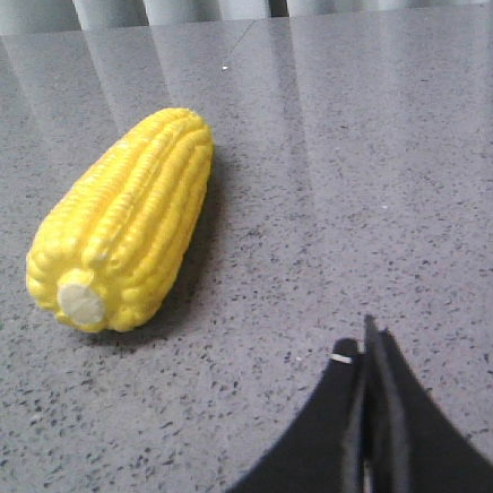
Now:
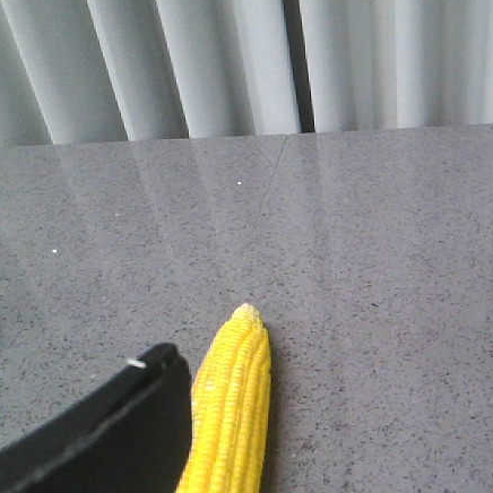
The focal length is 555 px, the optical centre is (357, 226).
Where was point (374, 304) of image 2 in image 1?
[344, 127]
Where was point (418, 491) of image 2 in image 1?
[390, 263]
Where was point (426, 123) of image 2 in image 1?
[410, 6]
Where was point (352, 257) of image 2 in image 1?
[320, 95]
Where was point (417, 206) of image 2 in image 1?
[398, 58]
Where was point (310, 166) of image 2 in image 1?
[279, 38]
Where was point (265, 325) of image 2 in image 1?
[213, 145]
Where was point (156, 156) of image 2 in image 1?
[108, 38]
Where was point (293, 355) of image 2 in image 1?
[244, 166]
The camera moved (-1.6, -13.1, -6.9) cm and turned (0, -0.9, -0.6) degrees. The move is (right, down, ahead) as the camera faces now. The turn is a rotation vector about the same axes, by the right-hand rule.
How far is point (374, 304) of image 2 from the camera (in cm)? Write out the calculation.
In image 1: (344, 127)
Lens distortion: small
With the camera's turn undone = (344, 127) rotated by (0, 0.9, 0.6) degrees = (354, 127)
Parallax in y = 127 - 304 = -177 px
Pixels from centre = 127 - 226 = -99 px
Depth = (focal length * move down - pixels from centre * move ahead) / parallax = (555 * (-13.1) - (-99) * (-6.9)) / (-177) = (-7270.5 - 683.1) / (-177) = -7953.6 / (-177) = 44.9 cm
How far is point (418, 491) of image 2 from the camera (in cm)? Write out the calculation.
In image 1: (390, 263)
Lens distortion: small
With the camera's turn undone = (390, 263) rotated by (0, 0.9, 0.6) degrees = (398, 263)
Parallax in y = 263 - 491 = -228 px
Pixels from centre = 263 - 226 = 37 px
Depth = (focal length * move down - pixels from centre * move ahead) / parallax = (555 * (-13.1) - 37 * (-6.9)) / (-228) = (-7270.5 - (-255.3)) / (-228) = -7015.2 / (-228) = 30.8 cm
